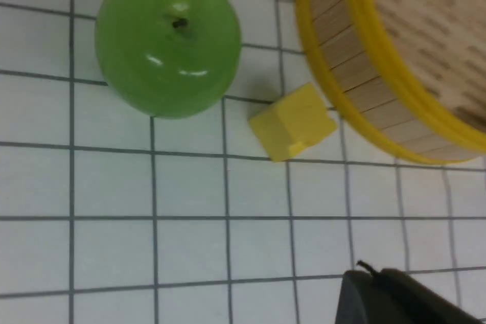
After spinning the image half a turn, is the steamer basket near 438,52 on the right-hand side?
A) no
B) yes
A)
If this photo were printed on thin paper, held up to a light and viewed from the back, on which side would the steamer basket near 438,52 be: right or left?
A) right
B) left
B)
